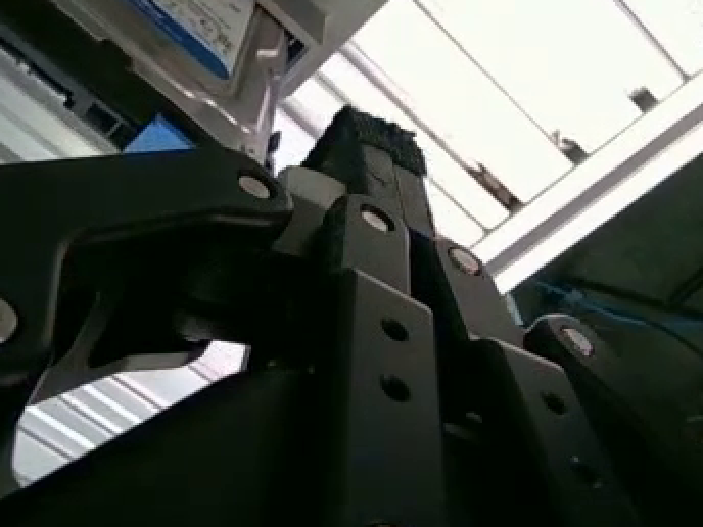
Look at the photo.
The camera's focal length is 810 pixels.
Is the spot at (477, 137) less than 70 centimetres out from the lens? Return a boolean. true
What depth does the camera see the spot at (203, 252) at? About 10.5 centimetres from the camera.
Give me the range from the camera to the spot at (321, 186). I'd estimate 13.4 centimetres.
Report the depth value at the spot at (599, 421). Estimated at 10.9 centimetres.
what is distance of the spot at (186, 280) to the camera Somewhere near 10.6 centimetres.
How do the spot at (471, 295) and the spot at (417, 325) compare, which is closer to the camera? The spot at (417, 325) is closer to the camera.
